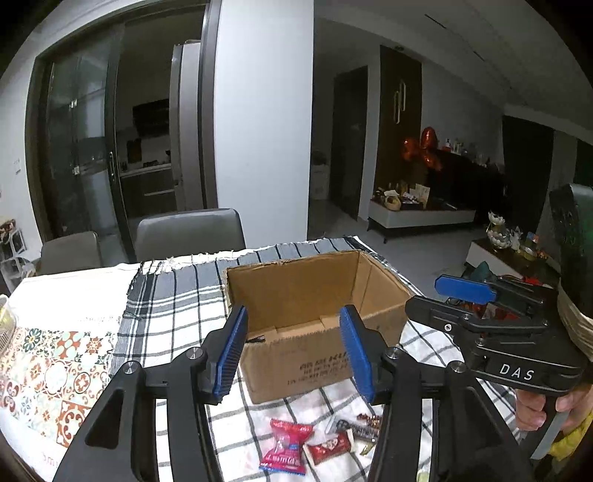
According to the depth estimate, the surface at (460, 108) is 218.8 cm from the camera.
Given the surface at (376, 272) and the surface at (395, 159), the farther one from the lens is the surface at (395, 159).
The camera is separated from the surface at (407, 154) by 224.9 cm.
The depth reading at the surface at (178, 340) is 37.3 cm.
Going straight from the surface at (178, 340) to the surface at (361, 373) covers 40.4 cm.
